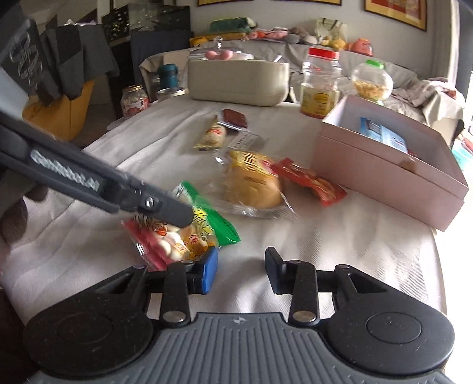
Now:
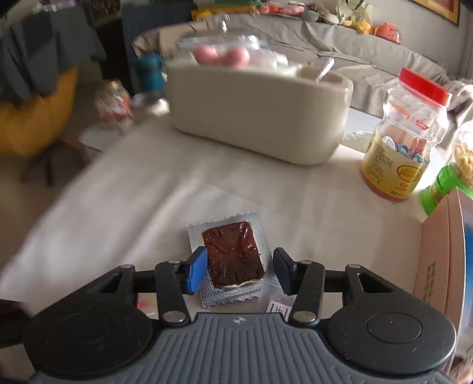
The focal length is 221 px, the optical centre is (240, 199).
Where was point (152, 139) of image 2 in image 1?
[178, 101]
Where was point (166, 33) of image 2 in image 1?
[168, 57]
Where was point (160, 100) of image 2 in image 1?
[178, 90]
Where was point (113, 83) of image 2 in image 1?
[136, 86]
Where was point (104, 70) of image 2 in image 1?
[113, 88]
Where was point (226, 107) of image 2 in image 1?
[221, 79]
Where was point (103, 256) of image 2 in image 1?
[155, 132]
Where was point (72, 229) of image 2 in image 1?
[132, 129]
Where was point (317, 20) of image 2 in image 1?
[298, 42]
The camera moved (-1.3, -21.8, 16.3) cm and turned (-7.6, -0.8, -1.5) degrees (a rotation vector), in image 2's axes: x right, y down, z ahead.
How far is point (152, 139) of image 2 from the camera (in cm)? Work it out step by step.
In image 1: (178, 101)
Lens distortion: too large to triangulate
Depth ~ 28.7 cm
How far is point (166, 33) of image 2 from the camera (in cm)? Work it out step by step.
In image 1: (168, 57)
Lens distortion: too large to triangulate
Depth ~ 128.0 cm
